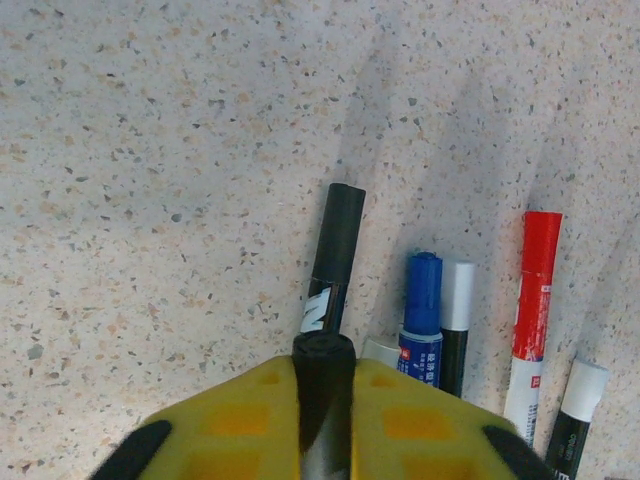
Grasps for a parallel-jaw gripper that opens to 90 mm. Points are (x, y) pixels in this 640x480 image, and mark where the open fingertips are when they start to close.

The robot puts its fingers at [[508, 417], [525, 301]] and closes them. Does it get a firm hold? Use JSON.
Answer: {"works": false, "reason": "finger_hits_object"}

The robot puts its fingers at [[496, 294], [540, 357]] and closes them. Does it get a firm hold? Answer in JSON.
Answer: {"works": false, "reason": "slips"}

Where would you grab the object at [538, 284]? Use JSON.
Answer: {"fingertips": [[489, 327], [549, 322]]}

